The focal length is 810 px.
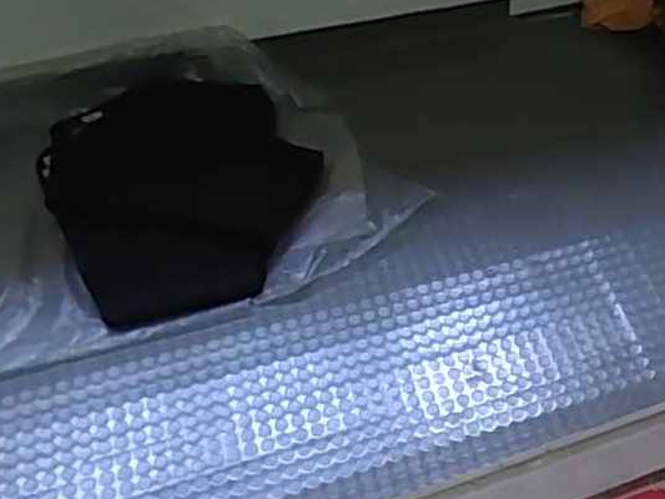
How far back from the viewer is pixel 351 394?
4.800 feet

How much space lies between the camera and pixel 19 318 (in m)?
1.542

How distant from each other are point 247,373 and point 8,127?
0.724 m

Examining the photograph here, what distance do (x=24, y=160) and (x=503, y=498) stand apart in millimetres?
1577

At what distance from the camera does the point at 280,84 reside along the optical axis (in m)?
1.789

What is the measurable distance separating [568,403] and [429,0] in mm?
1026

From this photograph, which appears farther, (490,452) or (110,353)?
(110,353)

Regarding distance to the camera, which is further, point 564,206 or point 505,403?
point 564,206

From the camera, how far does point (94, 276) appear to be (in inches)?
61.05

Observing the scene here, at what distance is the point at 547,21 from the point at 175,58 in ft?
2.967

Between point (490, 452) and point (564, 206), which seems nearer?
point (490, 452)

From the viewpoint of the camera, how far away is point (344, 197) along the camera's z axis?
1.632 meters

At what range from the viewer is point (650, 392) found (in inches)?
53.79

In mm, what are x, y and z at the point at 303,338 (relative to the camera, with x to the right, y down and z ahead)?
(-43, 162, 1528)

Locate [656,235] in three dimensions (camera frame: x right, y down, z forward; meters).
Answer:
(0.667, -0.029, 1.580)

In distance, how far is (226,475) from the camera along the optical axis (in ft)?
4.551

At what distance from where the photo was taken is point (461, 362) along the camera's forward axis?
4.895ft

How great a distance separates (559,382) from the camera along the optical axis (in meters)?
1.422

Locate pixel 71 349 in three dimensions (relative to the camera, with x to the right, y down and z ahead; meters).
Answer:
(-0.423, 0.169, 1.503)

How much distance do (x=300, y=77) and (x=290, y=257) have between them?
0.478m

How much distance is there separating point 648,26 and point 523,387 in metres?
0.982
